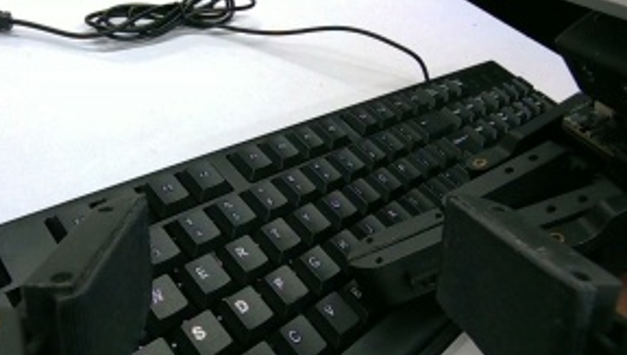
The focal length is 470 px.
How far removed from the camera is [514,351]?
8.1 cm

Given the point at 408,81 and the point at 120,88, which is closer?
the point at 120,88

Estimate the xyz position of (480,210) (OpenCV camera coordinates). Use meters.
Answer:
(0.031, 0.006, 0.093)

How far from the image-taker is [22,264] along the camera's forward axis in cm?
14.6

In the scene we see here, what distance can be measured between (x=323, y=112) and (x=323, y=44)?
0.098 meters

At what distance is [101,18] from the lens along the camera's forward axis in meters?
0.291

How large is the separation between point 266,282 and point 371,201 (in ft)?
0.247

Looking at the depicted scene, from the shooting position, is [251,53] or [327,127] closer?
[327,127]

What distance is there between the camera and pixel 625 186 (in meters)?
0.164

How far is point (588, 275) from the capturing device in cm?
7.2

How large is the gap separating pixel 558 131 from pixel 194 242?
0.477ft

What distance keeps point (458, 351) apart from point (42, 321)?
0.186 metres

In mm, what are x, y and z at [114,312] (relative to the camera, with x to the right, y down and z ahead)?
(-34, 23, 77)

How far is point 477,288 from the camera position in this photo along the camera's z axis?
0.297ft

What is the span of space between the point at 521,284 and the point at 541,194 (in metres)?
0.123

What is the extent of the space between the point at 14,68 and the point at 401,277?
0.227 m

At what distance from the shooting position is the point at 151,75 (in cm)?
28.0

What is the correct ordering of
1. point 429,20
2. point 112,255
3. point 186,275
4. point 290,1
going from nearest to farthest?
point 112,255, point 186,275, point 290,1, point 429,20

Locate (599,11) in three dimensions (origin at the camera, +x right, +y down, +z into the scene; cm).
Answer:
(9.0, -5.2, 16.2)

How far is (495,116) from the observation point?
1.133ft

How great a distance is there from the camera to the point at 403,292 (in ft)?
0.594

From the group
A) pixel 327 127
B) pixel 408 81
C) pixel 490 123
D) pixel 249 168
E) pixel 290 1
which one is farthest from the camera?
pixel 290 1

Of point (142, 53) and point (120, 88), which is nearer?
point (120, 88)
